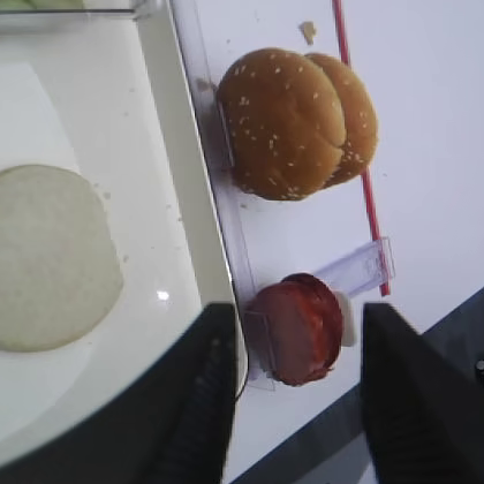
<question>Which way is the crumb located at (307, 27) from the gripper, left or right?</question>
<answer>right</answer>
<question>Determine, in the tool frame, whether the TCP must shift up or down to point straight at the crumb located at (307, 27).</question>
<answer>up</answer>
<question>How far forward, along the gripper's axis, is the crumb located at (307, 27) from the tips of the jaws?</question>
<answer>0.351 meters</answer>
